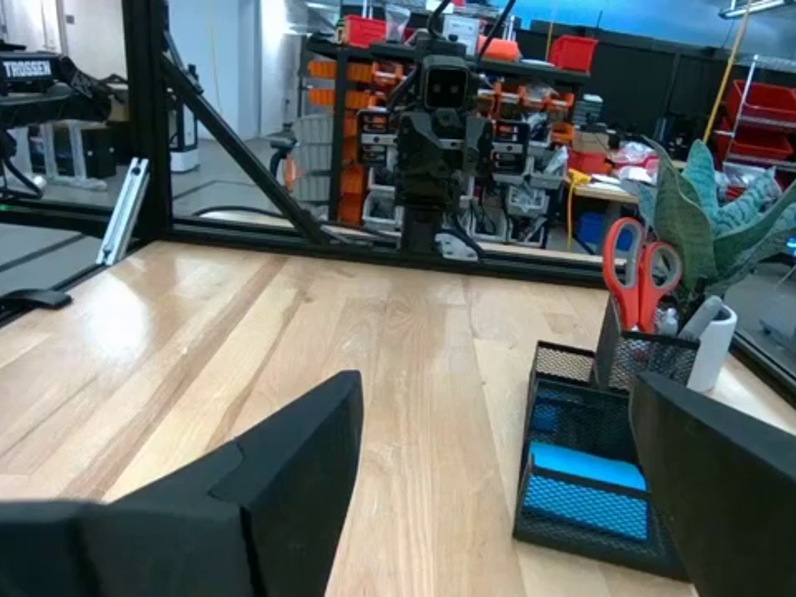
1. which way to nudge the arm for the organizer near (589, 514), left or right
right
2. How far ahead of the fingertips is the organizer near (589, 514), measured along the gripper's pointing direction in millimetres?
158mm
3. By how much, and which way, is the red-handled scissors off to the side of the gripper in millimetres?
right by 160mm
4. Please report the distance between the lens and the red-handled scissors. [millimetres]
435mm
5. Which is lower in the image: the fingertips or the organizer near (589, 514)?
the organizer near (589, 514)
